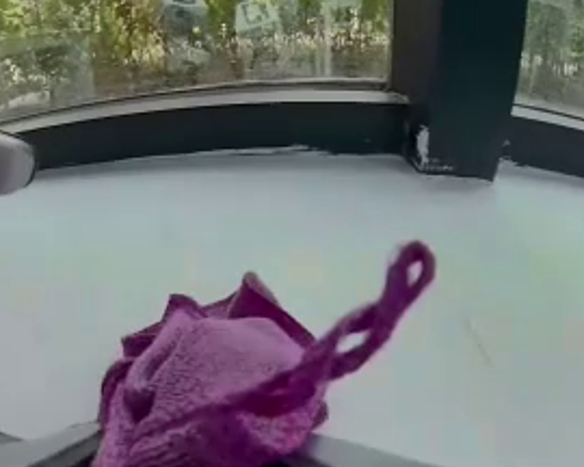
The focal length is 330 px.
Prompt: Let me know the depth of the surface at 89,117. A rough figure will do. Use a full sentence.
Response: From where the picture was taken, the surface at 89,117 is about 30 cm away.

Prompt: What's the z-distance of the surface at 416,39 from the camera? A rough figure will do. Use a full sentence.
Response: The range from the camera to the surface at 416,39 is 28 cm.

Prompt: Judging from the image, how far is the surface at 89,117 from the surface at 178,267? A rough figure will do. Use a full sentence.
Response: The Euclidean distance from the surface at 89,117 to the surface at 178,267 measures 23 cm.

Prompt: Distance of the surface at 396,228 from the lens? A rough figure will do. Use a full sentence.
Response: Measured from the camera, the surface at 396,228 is 23 cm away.

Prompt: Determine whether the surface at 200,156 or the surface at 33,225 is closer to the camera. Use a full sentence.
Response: Out of the surface at 200,156 and the surface at 33,225, closest to the camera is the surface at 33,225.

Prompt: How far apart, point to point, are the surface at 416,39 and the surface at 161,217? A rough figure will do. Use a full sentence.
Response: The vector from the surface at 416,39 to the surface at 161,217 has a length of 27 cm.

